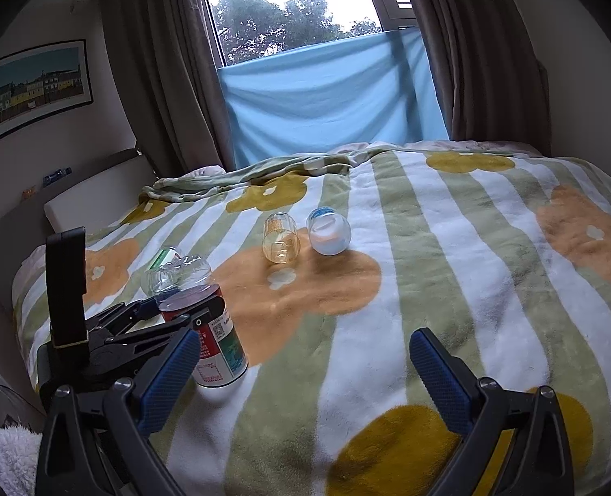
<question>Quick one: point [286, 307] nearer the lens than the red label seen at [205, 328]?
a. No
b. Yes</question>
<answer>a. No</answer>
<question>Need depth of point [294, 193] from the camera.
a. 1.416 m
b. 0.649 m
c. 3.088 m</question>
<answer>b. 0.649 m</answer>
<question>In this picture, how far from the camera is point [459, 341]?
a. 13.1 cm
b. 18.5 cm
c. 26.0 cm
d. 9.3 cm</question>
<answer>b. 18.5 cm</answer>
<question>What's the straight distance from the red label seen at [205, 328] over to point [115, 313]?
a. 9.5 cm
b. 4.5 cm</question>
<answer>a. 9.5 cm</answer>
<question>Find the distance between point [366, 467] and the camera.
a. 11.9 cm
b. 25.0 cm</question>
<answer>a. 11.9 cm</answer>
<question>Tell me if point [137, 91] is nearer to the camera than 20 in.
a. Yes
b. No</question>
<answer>b. No</answer>
